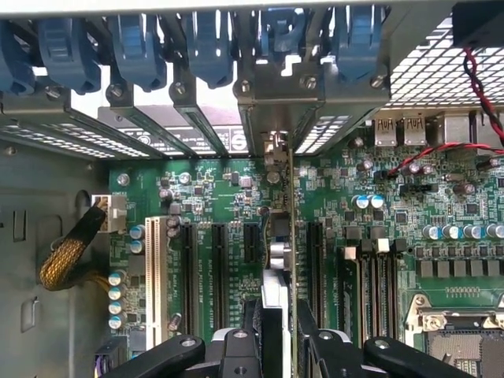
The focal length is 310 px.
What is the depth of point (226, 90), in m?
0.10
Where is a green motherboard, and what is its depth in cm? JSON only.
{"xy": [378, 228], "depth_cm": 19.9}
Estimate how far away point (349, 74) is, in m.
0.09
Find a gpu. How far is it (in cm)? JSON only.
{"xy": [283, 252], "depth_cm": 14.3}
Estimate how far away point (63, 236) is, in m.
0.17
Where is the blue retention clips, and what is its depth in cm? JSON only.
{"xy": [209, 47], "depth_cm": 8.3}
